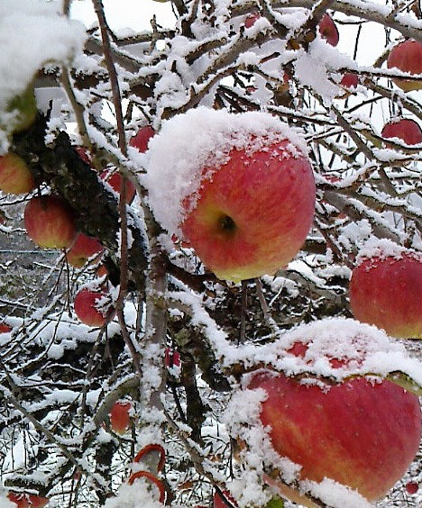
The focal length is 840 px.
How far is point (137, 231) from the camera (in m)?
0.611
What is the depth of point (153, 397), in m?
0.387
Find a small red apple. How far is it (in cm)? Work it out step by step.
Position in the image: (252, 212)
Edges: (208, 265), (300, 154)
Apparent span = √((300 − 208)² + (265 − 154)²) = 144 px
Real span ≈ 8.0 cm
Depth = focal length × real span ÷ apparent span = 840 × 8.0 ÷ 144 = 46.7 cm
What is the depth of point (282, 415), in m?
0.399
